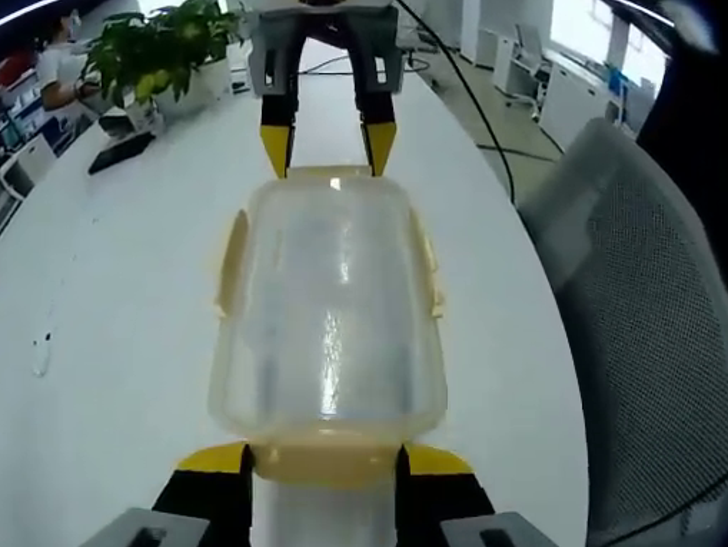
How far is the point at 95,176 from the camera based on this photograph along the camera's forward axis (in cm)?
42.6

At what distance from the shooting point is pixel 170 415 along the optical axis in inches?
7.27

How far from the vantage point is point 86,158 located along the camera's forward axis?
1.650ft

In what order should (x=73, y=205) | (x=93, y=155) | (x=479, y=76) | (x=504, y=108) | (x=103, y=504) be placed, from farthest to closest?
(x=479, y=76) > (x=504, y=108) > (x=93, y=155) > (x=73, y=205) > (x=103, y=504)

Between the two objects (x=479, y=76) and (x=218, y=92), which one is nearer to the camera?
(x=218, y=92)

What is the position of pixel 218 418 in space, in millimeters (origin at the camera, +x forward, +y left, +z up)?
(184, 105, -105)

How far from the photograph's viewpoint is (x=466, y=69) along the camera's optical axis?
3.435 m

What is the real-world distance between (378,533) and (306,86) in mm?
752

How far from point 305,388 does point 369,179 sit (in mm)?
150

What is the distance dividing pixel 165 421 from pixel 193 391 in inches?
1.47

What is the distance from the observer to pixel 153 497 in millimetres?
141

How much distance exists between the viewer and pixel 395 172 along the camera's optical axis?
37.0 centimetres

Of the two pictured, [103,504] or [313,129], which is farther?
[313,129]

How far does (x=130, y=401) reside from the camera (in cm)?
18.6

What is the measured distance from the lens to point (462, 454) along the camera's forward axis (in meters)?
0.182

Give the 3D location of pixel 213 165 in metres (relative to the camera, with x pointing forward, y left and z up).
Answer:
(0.388, 0.215, 0.166)

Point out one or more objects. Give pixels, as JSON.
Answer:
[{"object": "clear container", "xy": [331, 317]}]

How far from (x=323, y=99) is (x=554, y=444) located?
63.4 cm
